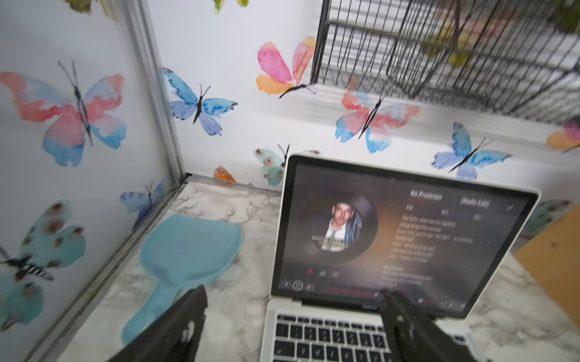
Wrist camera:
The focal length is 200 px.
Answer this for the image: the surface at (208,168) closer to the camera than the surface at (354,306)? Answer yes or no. no
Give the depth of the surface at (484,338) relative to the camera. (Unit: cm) 29.9 cm
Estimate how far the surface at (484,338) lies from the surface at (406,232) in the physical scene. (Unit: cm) 20.9 cm
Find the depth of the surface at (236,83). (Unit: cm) 39.2 cm
